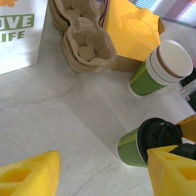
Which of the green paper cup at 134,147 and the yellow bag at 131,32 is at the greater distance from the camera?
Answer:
The yellow bag
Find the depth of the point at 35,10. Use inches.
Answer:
9.1 in
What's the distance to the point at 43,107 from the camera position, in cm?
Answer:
32.4 cm
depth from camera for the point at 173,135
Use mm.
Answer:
266 mm
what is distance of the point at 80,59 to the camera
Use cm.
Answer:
31.6 cm
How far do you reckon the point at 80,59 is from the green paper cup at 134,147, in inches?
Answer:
7.5 in
